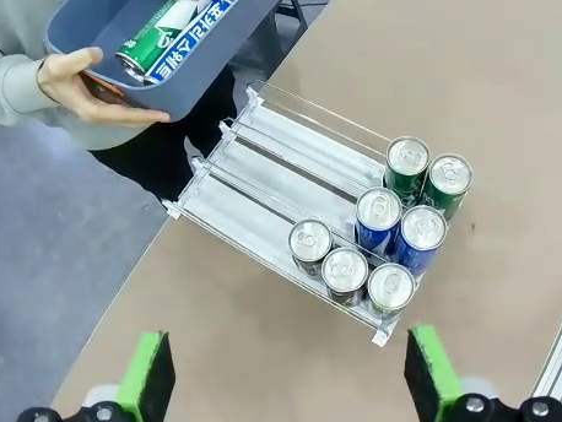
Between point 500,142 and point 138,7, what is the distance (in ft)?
1.881

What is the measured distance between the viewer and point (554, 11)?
0.703 metres

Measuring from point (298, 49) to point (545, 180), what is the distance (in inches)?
18.75

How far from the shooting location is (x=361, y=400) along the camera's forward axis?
0.543 metres

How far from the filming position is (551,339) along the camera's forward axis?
1.711 feet

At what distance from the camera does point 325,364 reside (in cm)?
56.7

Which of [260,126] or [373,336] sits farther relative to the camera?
[260,126]

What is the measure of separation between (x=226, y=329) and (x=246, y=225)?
155mm

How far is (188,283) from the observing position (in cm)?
63.8

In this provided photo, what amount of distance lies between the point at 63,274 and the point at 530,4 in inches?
72.19

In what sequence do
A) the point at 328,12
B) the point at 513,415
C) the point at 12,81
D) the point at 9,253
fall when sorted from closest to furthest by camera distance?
1. the point at 513,415
2. the point at 12,81
3. the point at 328,12
4. the point at 9,253

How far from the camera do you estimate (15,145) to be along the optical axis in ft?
6.480

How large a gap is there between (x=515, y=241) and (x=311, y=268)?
1.030 ft

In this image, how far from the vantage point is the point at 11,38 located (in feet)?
1.570

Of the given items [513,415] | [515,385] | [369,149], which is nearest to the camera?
[513,415]

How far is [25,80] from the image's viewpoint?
43.3 centimetres

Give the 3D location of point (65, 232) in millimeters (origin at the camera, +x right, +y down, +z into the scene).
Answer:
(-924, 96, 1741)

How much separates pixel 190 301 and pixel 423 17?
64.1cm

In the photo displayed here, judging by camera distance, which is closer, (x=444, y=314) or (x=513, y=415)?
(x=513, y=415)

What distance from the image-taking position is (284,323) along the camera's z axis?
597 millimetres

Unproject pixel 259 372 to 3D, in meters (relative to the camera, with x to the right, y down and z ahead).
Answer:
(-0.030, 0.221, 0.578)

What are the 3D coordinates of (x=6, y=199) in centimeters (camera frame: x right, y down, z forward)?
(-133.8, -4.9, 186.6)
